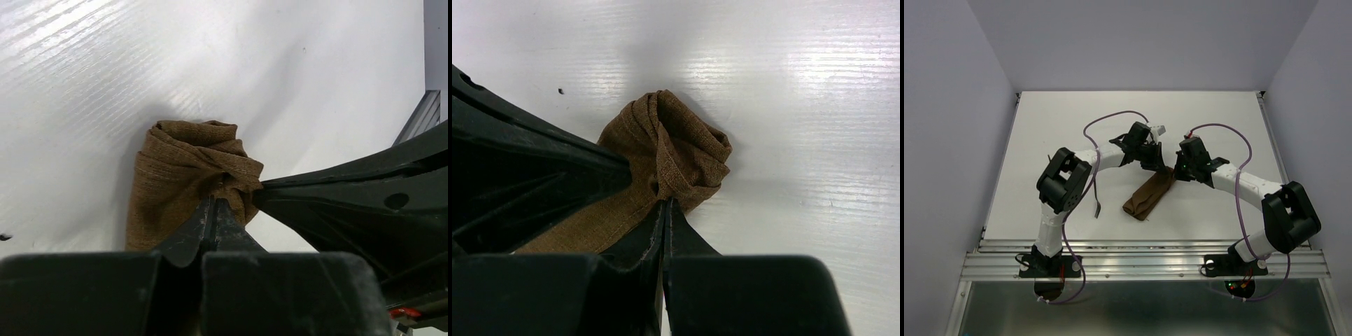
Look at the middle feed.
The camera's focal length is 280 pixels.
Range to the point at x=809, y=102?
Answer:
6.3 in
Are the camera and the napkin at pixel x=686, y=144 separated by more than 5 in?
Answer:
yes
Using depth, how far is the napkin at pixel x=686, y=144 from the point at x=600, y=74?
Answer:
3.4 in
Which of the two, the point at x=600, y=74 or the point at x=863, y=147, is further from the camera?
Answer:
the point at x=600, y=74
Tell me: the point at x=505, y=198 or the point at x=730, y=20, which is nearer the camera?
Answer:
the point at x=505, y=198
What's the range from the camera to the point at x=795, y=217?
Answer:
7.1 in
